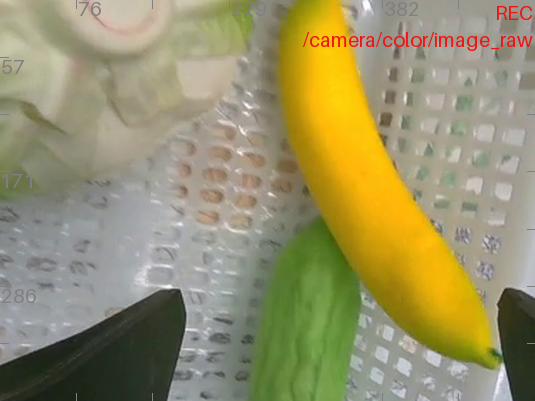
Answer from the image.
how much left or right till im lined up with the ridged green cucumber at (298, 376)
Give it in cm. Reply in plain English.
Maybe 2 cm left.
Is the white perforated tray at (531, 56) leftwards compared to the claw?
No
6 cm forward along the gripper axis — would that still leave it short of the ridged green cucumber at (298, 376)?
No
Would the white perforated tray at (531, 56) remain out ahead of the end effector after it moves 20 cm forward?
No
